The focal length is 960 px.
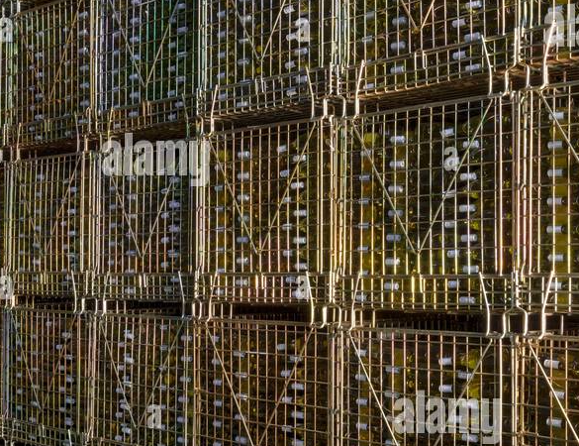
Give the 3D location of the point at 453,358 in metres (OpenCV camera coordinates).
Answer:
(1.18, 0.99, 7.29)

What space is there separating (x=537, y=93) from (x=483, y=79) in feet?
1.44

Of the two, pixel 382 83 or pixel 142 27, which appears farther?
pixel 142 27

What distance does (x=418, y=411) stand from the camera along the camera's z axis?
7.41m

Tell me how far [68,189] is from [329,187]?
3.71m

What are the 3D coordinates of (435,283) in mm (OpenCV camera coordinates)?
(1074, 452, 7409)

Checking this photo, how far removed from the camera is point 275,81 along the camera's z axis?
28.1 ft

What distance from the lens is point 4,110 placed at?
1145 cm

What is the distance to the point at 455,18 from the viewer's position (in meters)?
7.46

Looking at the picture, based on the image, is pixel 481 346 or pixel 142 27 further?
pixel 142 27

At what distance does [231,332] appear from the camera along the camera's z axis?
8811 mm

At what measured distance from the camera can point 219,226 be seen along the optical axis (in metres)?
9.01

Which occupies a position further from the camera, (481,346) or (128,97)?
(128,97)

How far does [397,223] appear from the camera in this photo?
25.2ft

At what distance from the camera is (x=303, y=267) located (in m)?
8.27

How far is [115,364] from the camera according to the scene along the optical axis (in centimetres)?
983

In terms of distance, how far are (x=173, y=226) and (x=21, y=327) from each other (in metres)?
2.68

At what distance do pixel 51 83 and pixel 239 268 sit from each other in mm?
3696

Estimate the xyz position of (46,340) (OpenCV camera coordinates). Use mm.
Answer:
(-2744, 1331, 10661)

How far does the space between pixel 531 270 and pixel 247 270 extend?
269 centimetres

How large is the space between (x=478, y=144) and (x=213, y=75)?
2933mm
